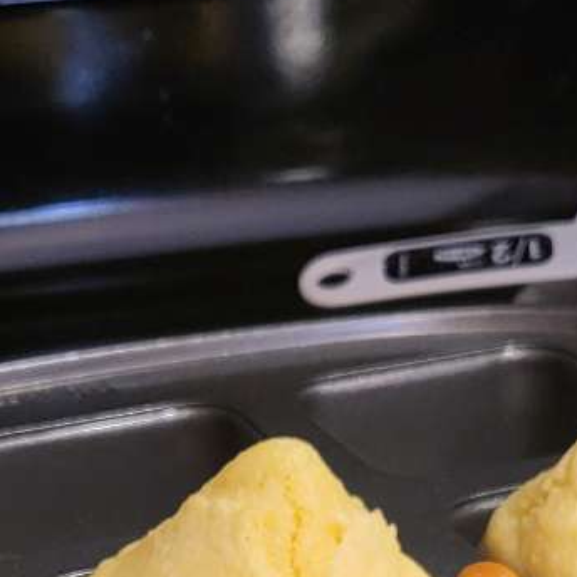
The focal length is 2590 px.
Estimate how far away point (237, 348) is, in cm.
47.0
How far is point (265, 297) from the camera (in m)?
0.485
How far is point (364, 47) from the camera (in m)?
0.471
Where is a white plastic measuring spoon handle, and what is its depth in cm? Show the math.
Position in the image: (440, 264)
Opposite edges: (299, 285), (574, 247)
Span in pixels = sqrt((574 - 299)**2 + (285 - 247)**2) = 278 px
True span ~ 5.2 cm
Distance = focal length * true span / span in pixels = 2590 * 5.2 / 278 = 48.4 cm
